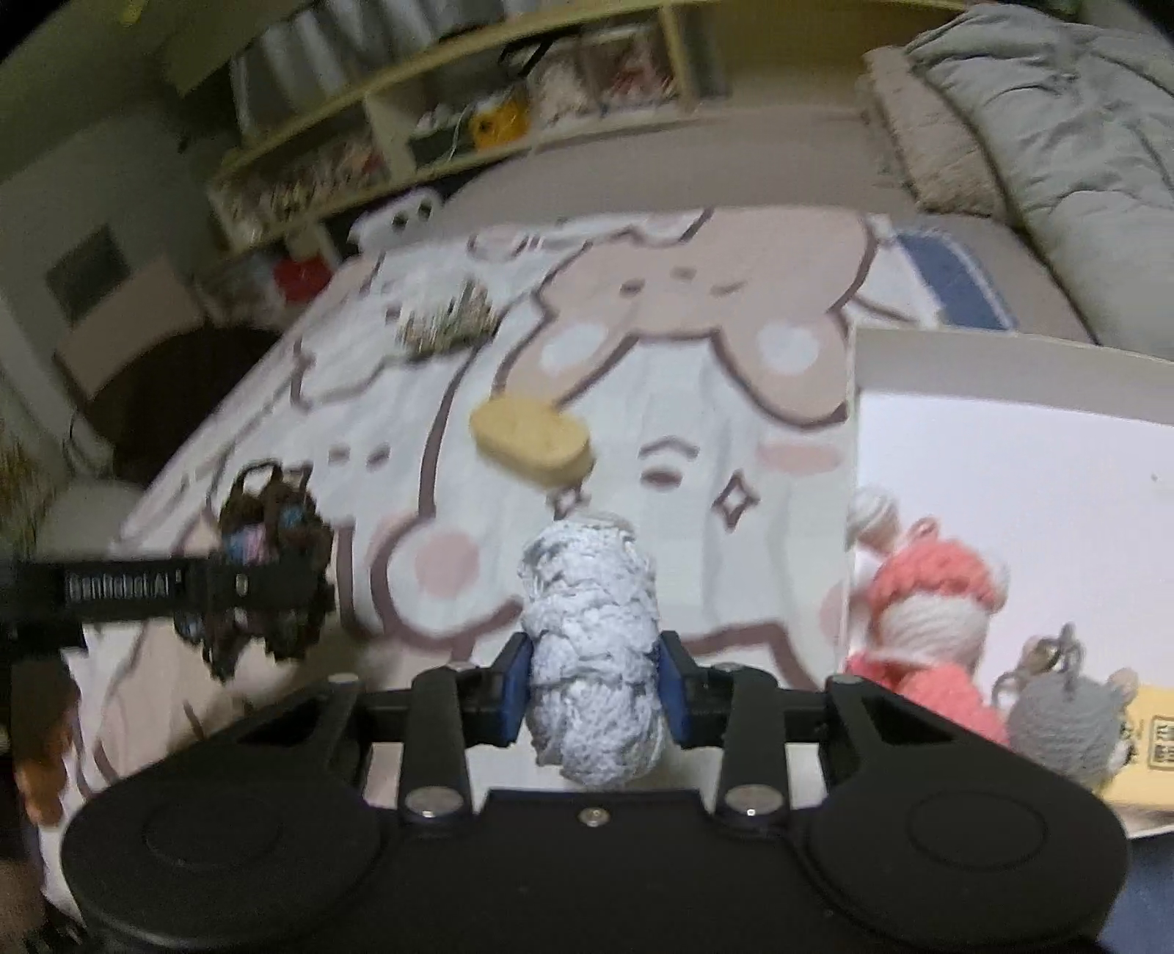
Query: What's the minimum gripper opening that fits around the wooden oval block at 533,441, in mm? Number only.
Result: 52
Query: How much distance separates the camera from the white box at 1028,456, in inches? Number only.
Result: 9.7
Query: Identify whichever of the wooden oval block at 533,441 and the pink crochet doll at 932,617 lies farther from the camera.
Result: wooden oval block
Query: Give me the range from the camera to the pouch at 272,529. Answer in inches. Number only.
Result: 7.8
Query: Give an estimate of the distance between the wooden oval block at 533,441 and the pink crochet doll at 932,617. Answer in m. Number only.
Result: 0.242
